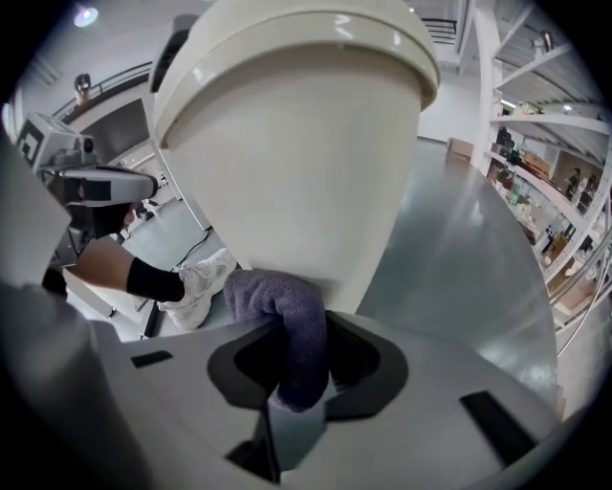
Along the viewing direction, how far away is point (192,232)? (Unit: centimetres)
68.6 cm.
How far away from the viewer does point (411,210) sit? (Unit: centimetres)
59.5 cm.
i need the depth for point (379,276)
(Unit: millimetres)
380 mm.
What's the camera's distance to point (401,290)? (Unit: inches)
13.2 in.
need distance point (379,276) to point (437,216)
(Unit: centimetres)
48.1 cm.
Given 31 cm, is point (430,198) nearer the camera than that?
Nope.
